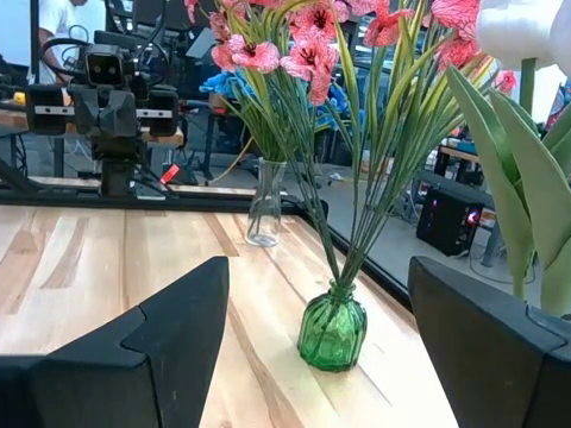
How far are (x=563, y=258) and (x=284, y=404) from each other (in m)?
0.258

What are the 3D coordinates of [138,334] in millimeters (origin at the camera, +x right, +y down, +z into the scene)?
(-24, 20, 64)

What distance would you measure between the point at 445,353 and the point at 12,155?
6.206 ft

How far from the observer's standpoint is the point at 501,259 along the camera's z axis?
332.4 cm

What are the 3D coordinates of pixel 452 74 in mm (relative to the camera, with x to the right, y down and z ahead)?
(69, -57, 156)

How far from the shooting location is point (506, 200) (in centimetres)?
15.6

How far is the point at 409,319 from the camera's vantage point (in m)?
0.498

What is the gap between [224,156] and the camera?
4573 mm

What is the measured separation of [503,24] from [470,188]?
369.3cm

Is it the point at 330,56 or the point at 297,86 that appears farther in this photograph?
the point at 297,86

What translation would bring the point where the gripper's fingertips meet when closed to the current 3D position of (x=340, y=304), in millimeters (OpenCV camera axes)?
(42, 72, 271)

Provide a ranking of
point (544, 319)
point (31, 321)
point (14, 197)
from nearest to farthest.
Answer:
point (544, 319)
point (31, 321)
point (14, 197)

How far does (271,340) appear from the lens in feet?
1.340

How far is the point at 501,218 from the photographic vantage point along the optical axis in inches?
6.32

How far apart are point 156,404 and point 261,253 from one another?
0.561 m

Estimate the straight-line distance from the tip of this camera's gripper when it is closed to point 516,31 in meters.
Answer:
0.109

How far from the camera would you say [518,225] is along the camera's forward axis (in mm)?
154

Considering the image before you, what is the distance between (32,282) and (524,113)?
492 mm

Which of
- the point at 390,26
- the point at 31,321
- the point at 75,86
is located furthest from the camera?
the point at 75,86

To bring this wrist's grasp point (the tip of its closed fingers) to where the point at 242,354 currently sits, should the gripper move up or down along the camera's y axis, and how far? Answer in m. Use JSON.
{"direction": "down", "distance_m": 0.121}

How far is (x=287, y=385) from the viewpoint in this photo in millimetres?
350

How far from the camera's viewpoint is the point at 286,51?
287mm

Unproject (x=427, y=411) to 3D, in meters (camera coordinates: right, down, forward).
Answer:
(0.128, 0.178, 0.345)

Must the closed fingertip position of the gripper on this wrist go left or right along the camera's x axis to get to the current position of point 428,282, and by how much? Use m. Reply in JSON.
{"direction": "right", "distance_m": 0.022}

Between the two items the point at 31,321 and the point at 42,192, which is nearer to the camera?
the point at 31,321

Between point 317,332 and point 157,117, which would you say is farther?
point 157,117

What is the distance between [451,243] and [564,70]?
11.418 ft
